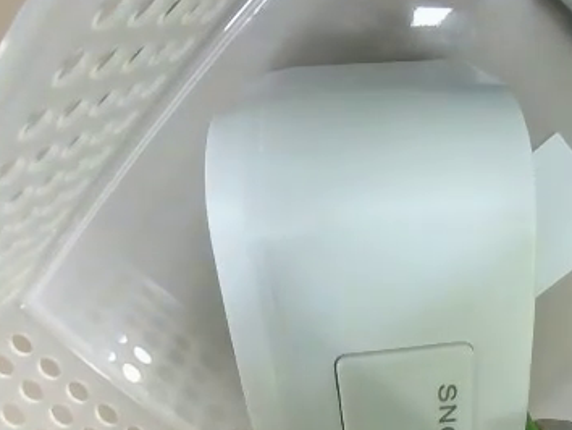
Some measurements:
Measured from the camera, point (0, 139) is 9 cm away.
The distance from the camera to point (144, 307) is 18 cm.
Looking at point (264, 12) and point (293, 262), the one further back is point (264, 12).
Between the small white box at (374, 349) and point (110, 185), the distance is 11 cm.
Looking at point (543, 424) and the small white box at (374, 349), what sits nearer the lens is the small white box at (374, 349).
